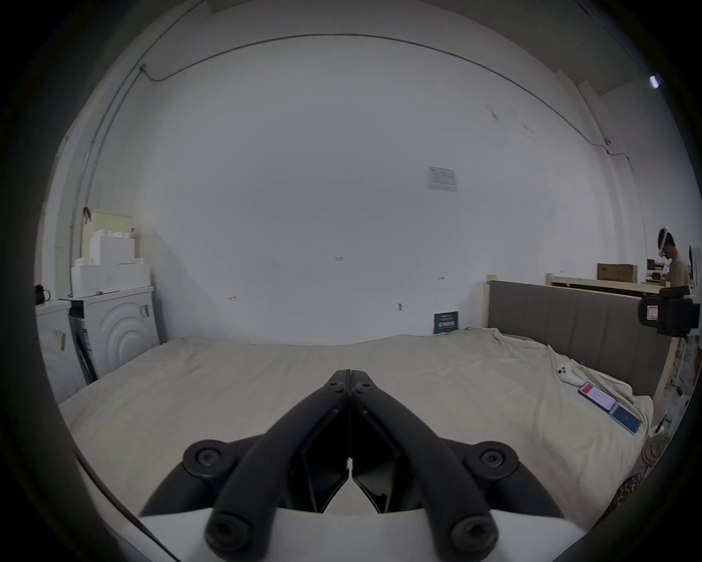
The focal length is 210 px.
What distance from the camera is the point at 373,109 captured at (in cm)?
107.4

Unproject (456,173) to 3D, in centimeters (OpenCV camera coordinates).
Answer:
(70.9, -73.0, 115.9)

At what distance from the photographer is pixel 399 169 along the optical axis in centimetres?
112.5

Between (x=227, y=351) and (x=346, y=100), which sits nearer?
(x=227, y=351)

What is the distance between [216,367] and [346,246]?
88.7 cm

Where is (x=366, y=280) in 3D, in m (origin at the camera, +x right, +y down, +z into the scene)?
(0.083, -0.008, 1.150)

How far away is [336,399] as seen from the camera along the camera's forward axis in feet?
0.267

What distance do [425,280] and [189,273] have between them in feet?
4.821

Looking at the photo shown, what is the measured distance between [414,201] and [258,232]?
930 mm

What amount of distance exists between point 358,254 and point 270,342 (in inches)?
28.33

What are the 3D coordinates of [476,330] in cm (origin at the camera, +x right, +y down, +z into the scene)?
(75.0, 29.5, 107.8)

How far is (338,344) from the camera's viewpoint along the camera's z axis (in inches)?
45.47

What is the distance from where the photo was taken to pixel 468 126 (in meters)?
1.143

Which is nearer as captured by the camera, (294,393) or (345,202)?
(294,393)

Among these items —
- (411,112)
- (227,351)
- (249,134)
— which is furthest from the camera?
(411,112)

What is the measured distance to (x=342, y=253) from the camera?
1.128m

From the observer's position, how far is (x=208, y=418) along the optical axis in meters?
0.408

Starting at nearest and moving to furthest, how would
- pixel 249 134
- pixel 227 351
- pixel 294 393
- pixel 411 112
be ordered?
1. pixel 294 393
2. pixel 227 351
3. pixel 249 134
4. pixel 411 112

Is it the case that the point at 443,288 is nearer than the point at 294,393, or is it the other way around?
the point at 294,393

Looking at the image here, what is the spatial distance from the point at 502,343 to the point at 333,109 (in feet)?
5.517

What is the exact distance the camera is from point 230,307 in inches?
43.00

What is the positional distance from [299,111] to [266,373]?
1505 mm

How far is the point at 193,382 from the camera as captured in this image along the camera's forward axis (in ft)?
1.873
